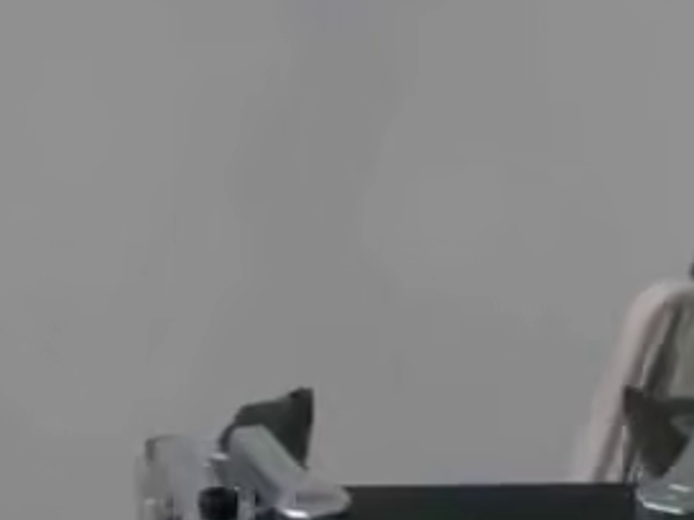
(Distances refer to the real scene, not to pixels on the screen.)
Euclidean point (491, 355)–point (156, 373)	23.2 cm
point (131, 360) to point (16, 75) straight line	21.3 cm
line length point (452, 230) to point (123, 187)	23.0 cm
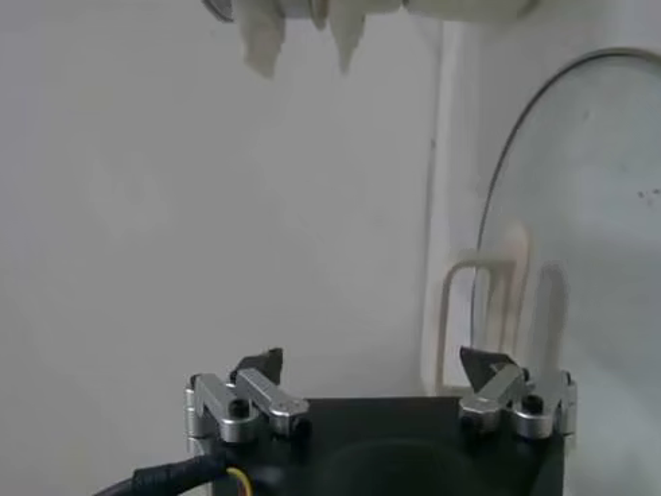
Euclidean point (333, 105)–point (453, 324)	34.5 cm
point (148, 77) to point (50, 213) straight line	24.9 cm
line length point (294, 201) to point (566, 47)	44.7 cm
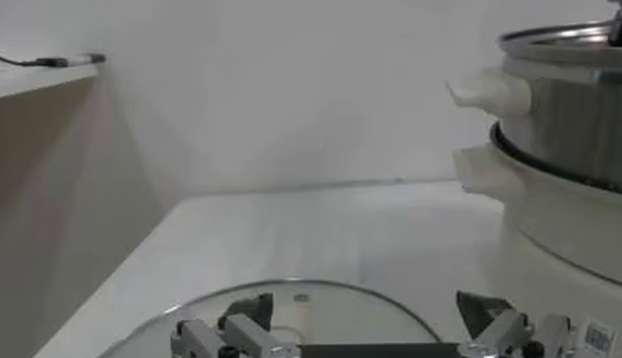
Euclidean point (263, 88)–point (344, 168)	16.5 cm
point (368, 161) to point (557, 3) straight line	32.7 cm
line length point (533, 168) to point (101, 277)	73.7 cm
